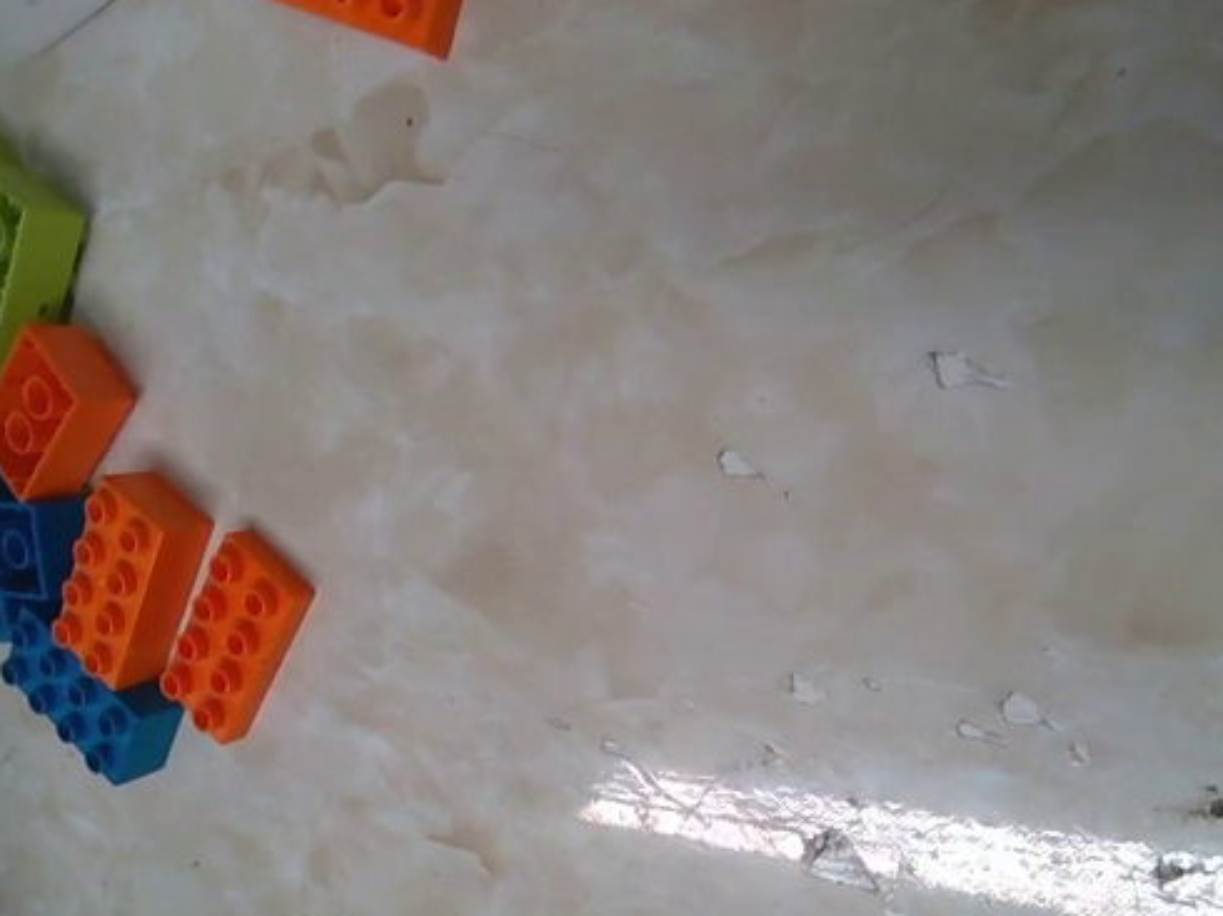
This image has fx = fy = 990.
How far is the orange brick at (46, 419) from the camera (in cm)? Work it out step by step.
Actual size ≈ 5.6 cm
Endpoints: (7, 485), (96, 337)
Size in pixels = sqrt((96 - 7)^2 + (485 - 337)^2) = 173 px
Distance = focal length * actual size / size in pixels = 990 * 5.6 / 173 = 32.0 cm
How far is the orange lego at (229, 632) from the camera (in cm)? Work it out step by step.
Actual size ≈ 3.1 cm
Endpoints: (192, 615), (282, 658)
Size in pixels = sqrt((282 - 192)^2 + (658 - 615)^2) = 100 px
Distance = focal length * actual size / size in pixels = 990 * 3.1 / 100 = 30.7 cm
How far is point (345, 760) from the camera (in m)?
0.301
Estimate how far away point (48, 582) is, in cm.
31.7
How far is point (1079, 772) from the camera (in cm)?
20.5
